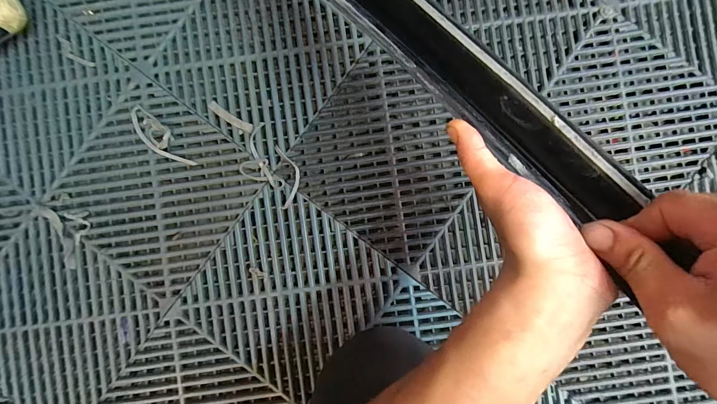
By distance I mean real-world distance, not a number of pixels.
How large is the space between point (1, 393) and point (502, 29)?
2.420 feet

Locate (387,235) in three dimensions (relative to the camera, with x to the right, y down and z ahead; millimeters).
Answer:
(34, 40, 389)

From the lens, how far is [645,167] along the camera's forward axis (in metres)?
0.391

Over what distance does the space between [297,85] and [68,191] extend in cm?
30.5

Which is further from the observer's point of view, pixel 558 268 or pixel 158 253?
pixel 158 253

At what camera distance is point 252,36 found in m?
0.396

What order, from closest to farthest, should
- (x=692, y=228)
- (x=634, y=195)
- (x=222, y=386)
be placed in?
(x=692, y=228) < (x=634, y=195) < (x=222, y=386)

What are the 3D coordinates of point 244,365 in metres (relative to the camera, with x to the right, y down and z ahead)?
(-0.134, 0.192, 0.384)

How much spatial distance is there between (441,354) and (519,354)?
0.046m

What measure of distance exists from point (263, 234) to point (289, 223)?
0.113ft

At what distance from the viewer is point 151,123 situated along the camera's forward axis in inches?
15.22

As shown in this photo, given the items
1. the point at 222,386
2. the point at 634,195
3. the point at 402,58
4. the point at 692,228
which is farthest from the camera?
the point at 222,386

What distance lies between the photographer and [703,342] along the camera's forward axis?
0.144m

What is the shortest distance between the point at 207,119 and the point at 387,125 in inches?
8.50

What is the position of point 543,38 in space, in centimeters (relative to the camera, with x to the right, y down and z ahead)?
(22.1, -19.6, 39.2)

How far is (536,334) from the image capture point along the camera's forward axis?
185 millimetres

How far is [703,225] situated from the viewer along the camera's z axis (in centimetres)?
15.6

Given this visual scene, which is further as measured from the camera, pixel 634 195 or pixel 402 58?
pixel 402 58

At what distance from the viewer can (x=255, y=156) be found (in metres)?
0.389

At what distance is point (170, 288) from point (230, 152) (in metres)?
0.176

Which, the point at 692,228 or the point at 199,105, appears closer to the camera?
the point at 692,228

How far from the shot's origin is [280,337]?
0.386m

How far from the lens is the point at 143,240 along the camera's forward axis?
1.288ft
